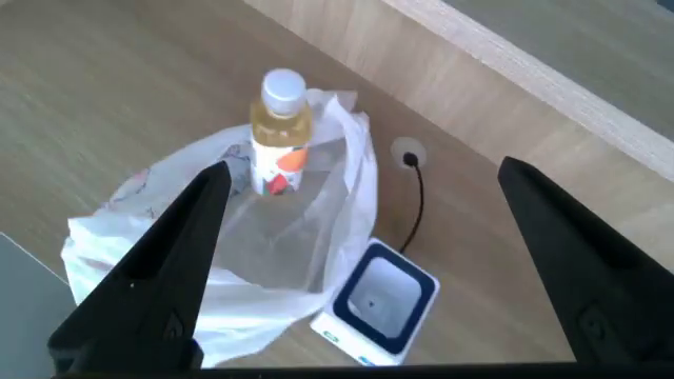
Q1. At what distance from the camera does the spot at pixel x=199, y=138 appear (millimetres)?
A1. 422mm

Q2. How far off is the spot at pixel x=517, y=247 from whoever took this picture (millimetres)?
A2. 463mm

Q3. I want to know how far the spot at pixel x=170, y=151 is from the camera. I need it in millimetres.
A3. 406mm

